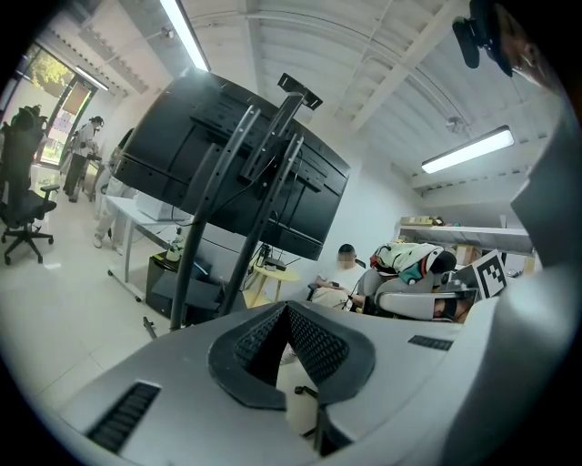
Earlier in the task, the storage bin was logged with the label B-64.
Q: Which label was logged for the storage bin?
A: B-64
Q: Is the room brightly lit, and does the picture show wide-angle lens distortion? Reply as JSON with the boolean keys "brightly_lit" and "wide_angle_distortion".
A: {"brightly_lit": true, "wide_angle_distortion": true}
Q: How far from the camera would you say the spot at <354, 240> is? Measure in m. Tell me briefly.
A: About 1.871 m.
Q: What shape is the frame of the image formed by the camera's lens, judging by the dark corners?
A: The visible image is roughly round, with dark corners around it.
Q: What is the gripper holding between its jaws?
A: Nothing
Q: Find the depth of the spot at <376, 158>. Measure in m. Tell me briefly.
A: It's roughly 1.909 m from the lens.
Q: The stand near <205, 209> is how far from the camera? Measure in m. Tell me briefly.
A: Somewhere near 0.435 m.
